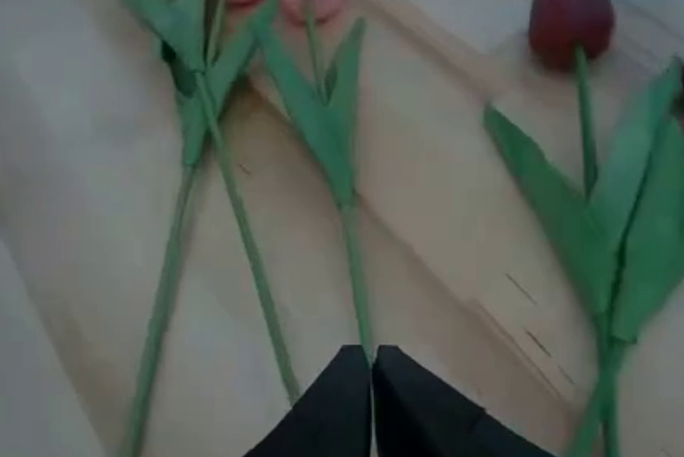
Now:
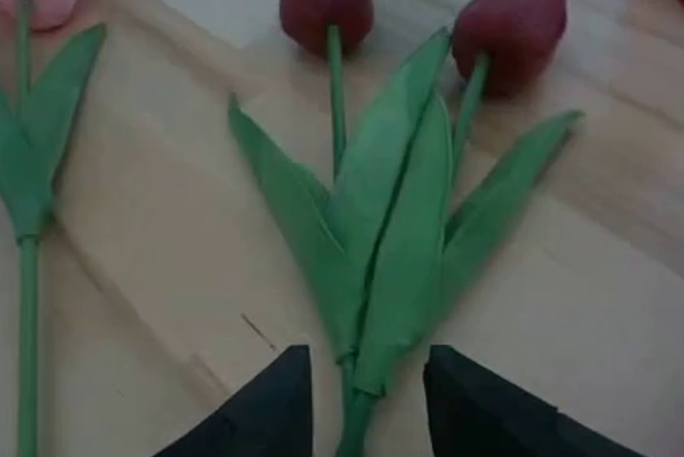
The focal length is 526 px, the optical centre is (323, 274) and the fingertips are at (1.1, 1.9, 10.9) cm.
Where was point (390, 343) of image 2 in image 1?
[641, 307]
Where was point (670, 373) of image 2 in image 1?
out of view
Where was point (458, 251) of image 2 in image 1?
out of view
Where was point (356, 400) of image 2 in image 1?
[612, 346]
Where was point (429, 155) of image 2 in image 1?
[669, 167]
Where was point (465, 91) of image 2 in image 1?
out of view
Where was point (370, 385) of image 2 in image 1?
[625, 334]
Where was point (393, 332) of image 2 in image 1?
[644, 300]
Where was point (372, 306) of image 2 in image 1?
[625, 280]
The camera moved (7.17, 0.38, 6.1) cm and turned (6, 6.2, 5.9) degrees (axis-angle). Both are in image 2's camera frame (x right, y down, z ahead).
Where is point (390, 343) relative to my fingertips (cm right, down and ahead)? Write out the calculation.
Same point in image 1: (641, 307)
Lens distortion: small
Corrected for the turn = (641, 307) rotated by (-6, -6.2, -5.9) degrees = (574, 331)
Parallax in x = 574 - 390 = 184 px
Pixels from centre = 574 - 323 = 251 px
Depth = (focal length * move right - pixels from centre * move ahead) / parallax = (526 * 7.17 - 251 * 6.1) / 184 = (3771.42 - 1531.1) / 184 = 2240.32 / 184 = 12.2 cm
Right of the camera = (x - centre x) * depth / focal length = (390 - 323) * 12.2 / 526 = 1.6 cm
Down from the camera = (y - centre y) * depth / focal length = (343 - 274) * 12.2 / 526 = 1.6 cm
From the fingertips = (right, down, depth) - fingertips = (1.6, 1.6, 12.2) - (1.1, 1.9, 10.9) = (0.5, -0.3, 1.3) cm
Is that point where the fingertips would close? maybe
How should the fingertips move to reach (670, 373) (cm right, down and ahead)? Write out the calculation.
Same point in image 1: out of view, so can't triangulate
Depth: about 12.7 cm
Right of the camera = (x - centre x) * depth / focal length = (670 - 323) * 12.7 / 526 = 8.4 cm
Down from the camera = (y - centre y) * depth / focal length = (373 - 274) * 12.7 / 526 = 2.4 cm
From the fingertips = (right, down, depth) - fingertips = (8.4, 2.4, 12.7) - (1.1, 1.9, 10.9) = (7.3, 0.5, 1.8) cm
Is that point where the fingertips would close? no
